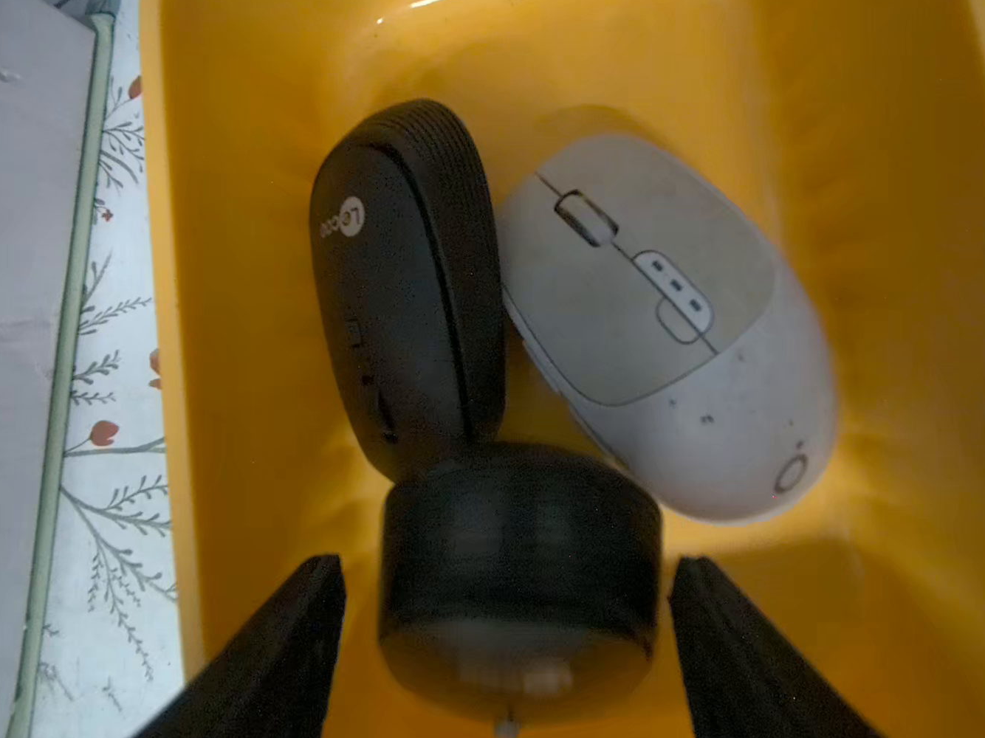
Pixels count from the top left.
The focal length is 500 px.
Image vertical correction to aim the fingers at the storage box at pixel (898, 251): up
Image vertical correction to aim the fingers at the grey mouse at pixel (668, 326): up
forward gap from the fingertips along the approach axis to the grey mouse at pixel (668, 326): 3.5 centimetres
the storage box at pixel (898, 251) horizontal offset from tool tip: 8.7 centimetres right
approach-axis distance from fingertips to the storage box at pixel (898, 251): 4.4 centimetres
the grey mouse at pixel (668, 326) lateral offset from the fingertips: 3.4 centimetres right
